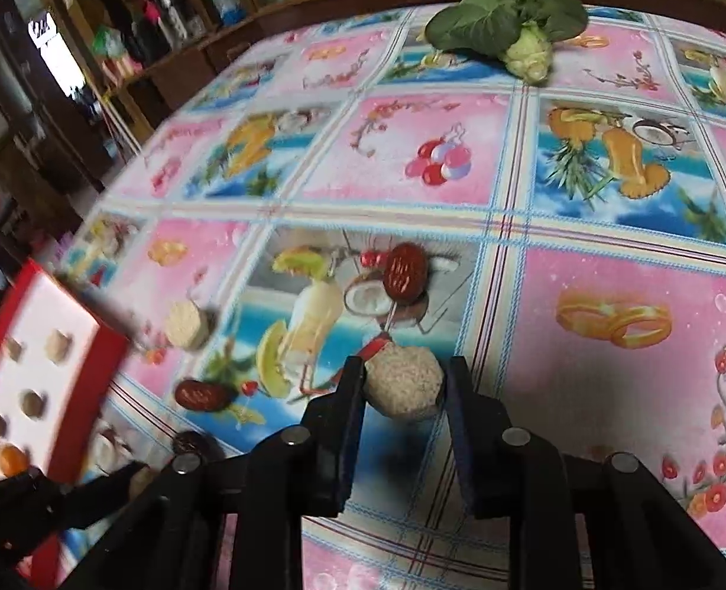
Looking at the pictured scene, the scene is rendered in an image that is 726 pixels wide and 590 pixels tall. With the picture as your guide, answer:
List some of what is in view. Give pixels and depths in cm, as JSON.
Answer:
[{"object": "printed tablecloth", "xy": [642, 314], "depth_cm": 12.2}, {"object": "pale grainy round cake", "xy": [405, 385], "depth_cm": 11.4}]

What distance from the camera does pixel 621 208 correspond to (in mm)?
151

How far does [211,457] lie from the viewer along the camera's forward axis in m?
0.148

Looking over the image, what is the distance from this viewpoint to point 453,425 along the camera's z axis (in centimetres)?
9.4

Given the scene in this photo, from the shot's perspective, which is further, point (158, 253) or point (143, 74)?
point (143, 74)

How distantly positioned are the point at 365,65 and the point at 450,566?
408 mm

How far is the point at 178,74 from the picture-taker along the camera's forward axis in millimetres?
1211

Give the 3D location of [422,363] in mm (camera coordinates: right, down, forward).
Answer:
(19, 23, 118)

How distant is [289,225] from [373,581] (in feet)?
0.635

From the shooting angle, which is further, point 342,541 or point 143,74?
point 143,74

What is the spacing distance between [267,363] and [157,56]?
1775mm

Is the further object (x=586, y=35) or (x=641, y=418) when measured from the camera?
(x=586, y=35)

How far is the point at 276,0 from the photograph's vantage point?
3.324 feet

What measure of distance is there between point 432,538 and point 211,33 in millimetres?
1644

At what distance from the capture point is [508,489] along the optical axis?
0.066 m

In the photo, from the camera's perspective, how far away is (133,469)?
0.446 ft

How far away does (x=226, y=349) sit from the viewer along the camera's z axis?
7.29 inches

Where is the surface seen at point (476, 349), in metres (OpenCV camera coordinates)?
(0.046, 0.023, 0.143)
